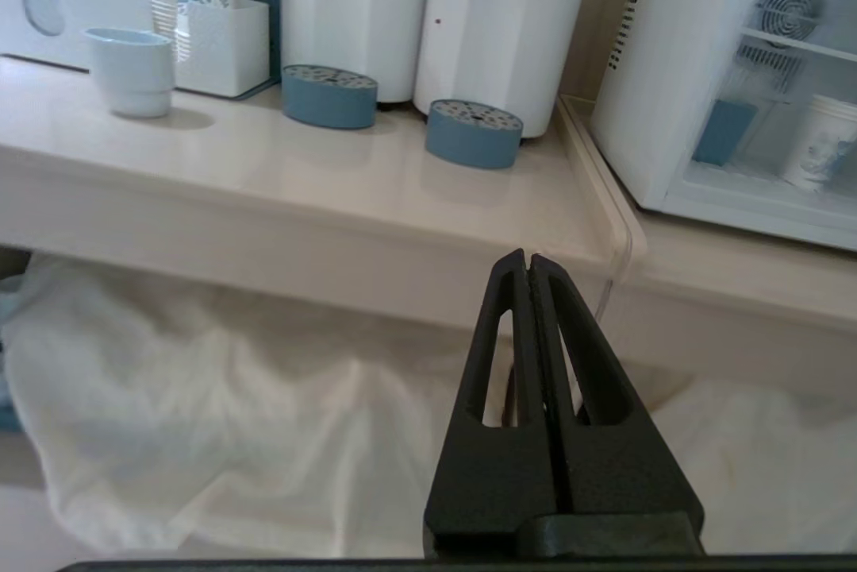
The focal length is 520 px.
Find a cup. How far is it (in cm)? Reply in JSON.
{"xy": [131, 52], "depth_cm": 50.2}
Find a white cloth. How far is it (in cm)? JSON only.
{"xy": [237, 411], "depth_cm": 71.0}
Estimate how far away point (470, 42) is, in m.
0.660
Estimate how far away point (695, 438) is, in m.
0.717
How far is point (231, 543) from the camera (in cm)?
69.8
